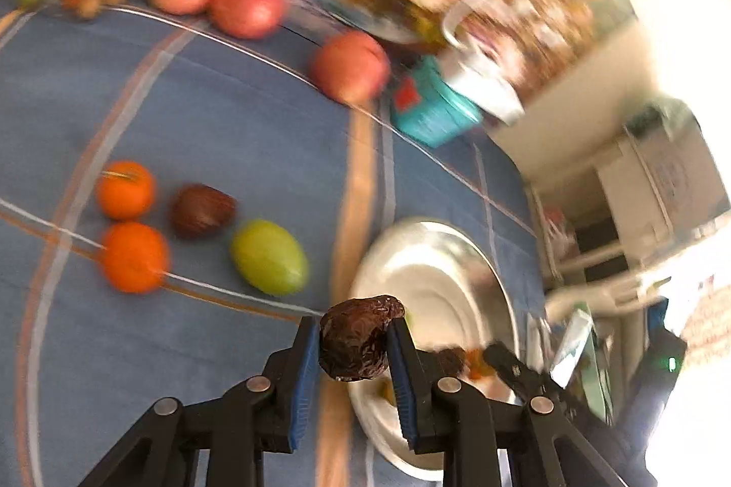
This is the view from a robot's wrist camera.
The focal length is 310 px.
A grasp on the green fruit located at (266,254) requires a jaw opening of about 5.1 cm.
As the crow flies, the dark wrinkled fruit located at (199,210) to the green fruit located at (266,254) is 4.8 cm.
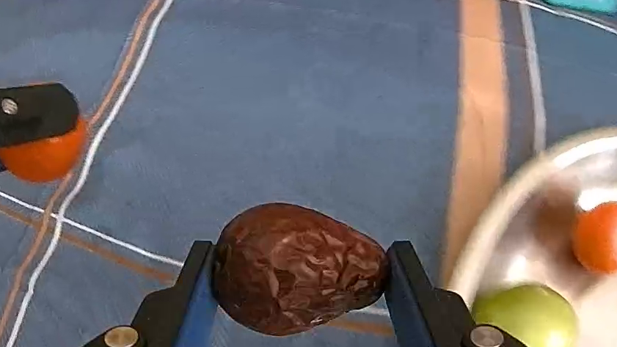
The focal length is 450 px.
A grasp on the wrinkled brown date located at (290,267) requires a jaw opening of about 4.4 cm.
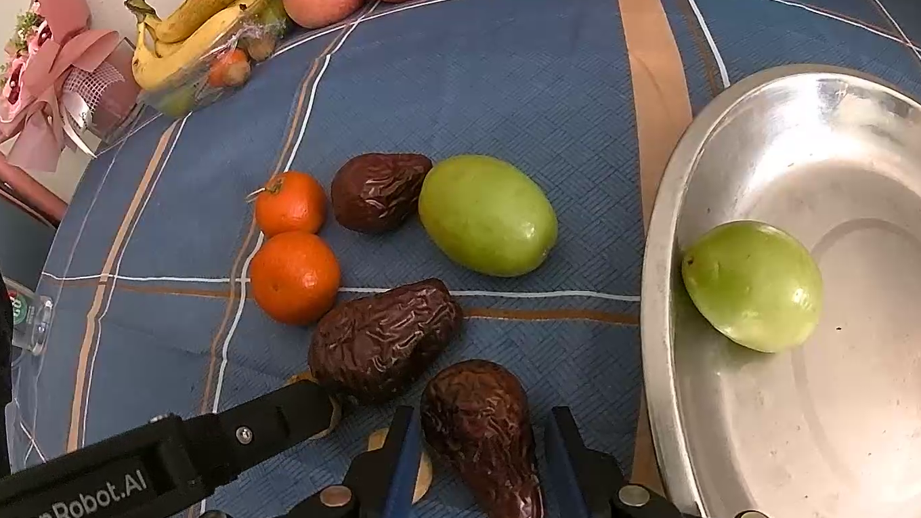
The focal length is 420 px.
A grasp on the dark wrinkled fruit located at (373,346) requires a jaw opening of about 3.4 cm.
